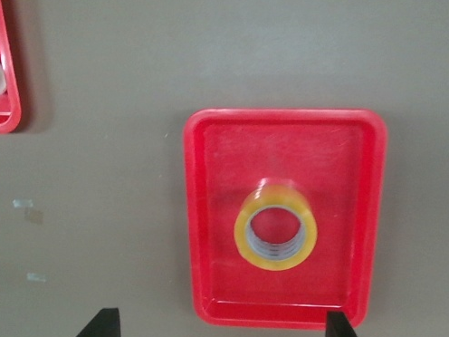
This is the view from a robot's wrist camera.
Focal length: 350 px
Give me the range from the camera to the tape at column 268, row 255. Roughly is fine.
Answer: It's 50 cm away.
Looking at this frame, should the TCP go left to align with the tape at column 268, row 255?
Answer: no
